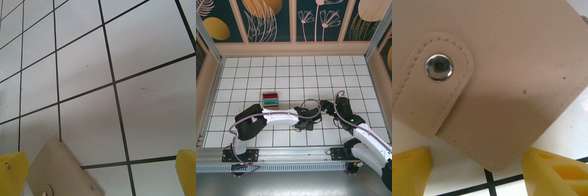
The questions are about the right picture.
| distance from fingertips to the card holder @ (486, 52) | 58 mm. |
